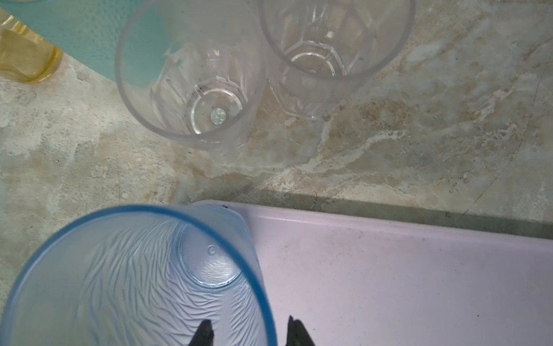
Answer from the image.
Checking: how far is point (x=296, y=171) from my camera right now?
9.0 inches

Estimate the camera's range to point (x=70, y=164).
8.5 inches

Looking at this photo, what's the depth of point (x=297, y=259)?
8.5 inches

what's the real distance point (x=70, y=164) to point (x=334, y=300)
9.9 inches

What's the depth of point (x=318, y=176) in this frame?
9.0 inches

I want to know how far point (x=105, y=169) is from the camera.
8.6 inches

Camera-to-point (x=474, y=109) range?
9.6 inches

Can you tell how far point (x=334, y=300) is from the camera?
8.4 inches

